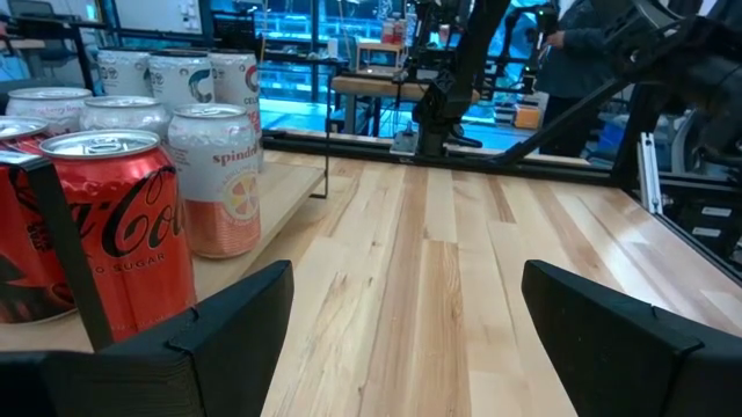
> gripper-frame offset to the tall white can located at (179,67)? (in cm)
left by 20.0 cm, up by 6.4 cm, forward by 28.9 cm
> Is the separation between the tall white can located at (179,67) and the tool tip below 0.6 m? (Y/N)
Y
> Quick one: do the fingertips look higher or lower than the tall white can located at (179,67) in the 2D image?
lower
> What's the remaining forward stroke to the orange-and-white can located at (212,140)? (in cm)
18.4 cm
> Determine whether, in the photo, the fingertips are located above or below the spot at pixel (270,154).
below
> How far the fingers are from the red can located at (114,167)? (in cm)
17.2 cm
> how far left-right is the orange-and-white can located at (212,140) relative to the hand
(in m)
left by 0.132 m
